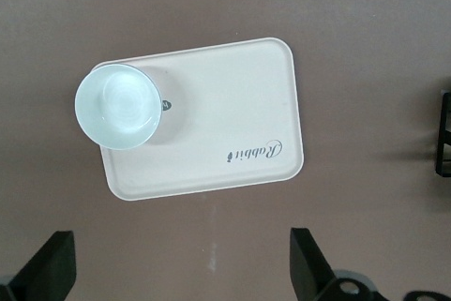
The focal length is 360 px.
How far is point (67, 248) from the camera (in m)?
0.14
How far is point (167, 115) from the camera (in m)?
0.55
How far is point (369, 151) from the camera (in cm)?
55.9
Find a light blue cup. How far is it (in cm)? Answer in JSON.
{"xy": [117, 98], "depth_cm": 53.4}
